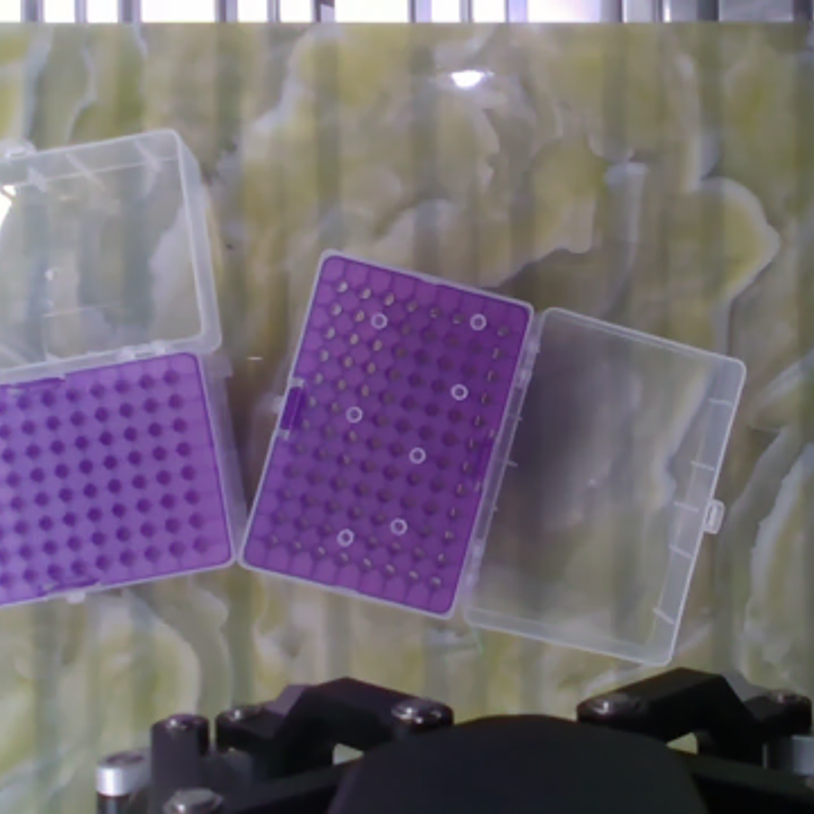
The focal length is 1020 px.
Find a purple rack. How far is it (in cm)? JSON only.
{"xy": [408, 358], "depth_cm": 37.8}
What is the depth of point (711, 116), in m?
0.426
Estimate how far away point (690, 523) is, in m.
0.423
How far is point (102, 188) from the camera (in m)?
0.419
